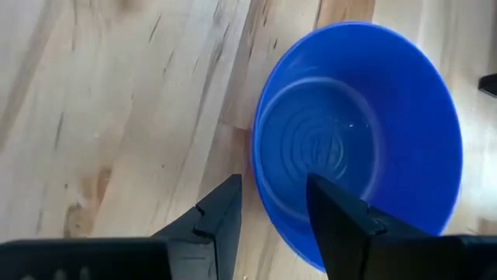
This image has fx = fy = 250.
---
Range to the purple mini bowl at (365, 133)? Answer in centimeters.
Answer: Approximately 17 cm
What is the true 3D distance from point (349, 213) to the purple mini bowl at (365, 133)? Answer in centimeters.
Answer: Approximately 11 cm
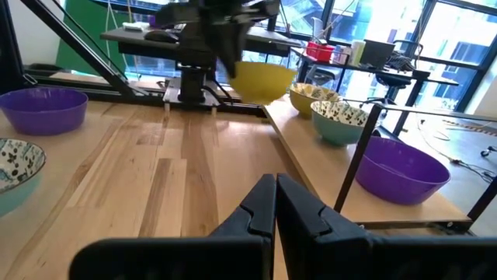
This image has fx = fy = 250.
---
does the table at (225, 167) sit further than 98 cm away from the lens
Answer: No
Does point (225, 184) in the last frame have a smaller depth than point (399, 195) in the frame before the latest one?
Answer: No
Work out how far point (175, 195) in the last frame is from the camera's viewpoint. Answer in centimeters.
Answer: Approximately 34 cm
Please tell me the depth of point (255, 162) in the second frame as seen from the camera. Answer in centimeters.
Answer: Approximately 44 cm
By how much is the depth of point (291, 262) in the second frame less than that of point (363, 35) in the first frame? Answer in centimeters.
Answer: 5 cm
